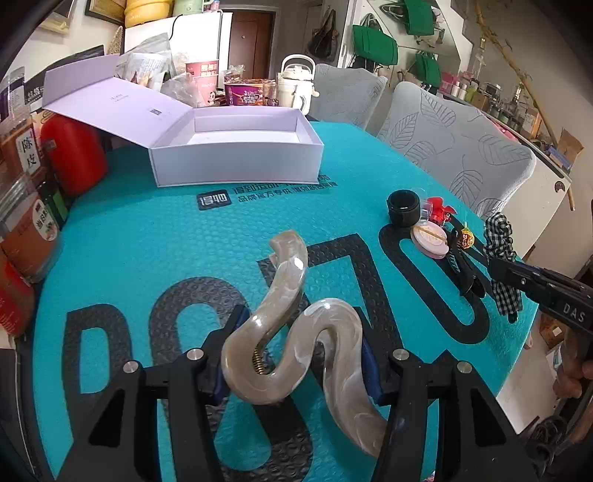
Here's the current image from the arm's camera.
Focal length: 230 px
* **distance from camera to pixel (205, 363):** 0.07 metres.
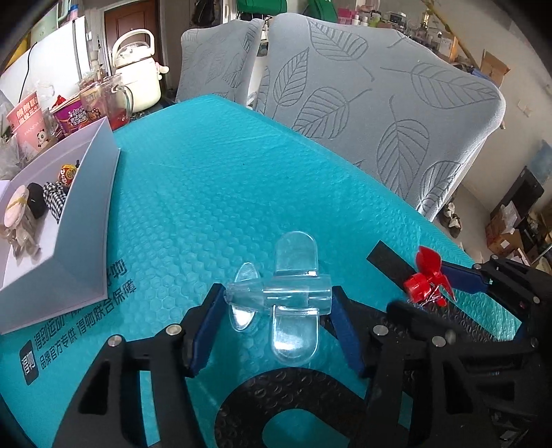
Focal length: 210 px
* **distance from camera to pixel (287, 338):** 0.10 metres.
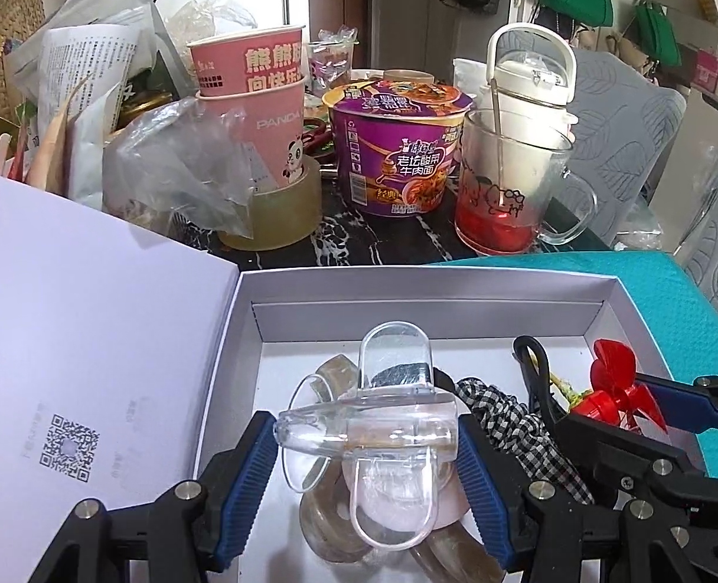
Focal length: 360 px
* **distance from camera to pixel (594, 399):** 0.11 metres.
